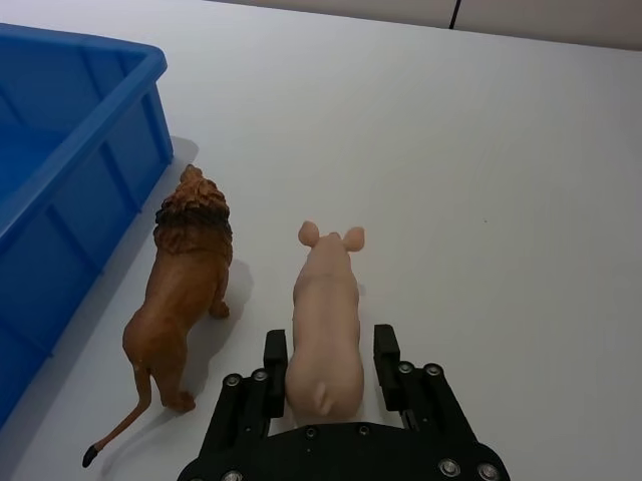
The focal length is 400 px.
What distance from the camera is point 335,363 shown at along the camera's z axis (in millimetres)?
148

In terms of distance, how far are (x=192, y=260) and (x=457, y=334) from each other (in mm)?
137

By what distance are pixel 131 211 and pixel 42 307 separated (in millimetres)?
79

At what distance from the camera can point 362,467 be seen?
98 mm

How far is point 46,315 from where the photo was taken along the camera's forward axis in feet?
0.588

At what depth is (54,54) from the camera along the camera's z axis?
0.237 meters

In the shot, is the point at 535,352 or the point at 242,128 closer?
the point at 535,352

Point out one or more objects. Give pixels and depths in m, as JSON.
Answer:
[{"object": "table", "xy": [482, 151], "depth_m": 0.303}, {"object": "box", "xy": [60, 151], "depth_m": 0.171}, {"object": "brown lion doll", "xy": [187, 271], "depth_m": 0.161}]

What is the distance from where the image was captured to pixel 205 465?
100 mm

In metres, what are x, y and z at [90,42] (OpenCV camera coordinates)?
(-0.135, -0.118, 0.231)

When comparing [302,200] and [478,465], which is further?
[302,200]

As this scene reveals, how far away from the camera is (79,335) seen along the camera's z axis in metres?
0.194

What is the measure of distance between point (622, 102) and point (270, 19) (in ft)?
1.149

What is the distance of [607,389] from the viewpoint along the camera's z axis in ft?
0.619

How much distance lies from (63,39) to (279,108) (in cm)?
15.1

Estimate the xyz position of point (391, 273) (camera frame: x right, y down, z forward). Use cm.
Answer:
(4.2, 1.8, 22.7)

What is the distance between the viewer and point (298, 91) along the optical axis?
341 mm

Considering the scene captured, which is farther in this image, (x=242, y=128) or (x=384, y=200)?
(x=242, y=128)
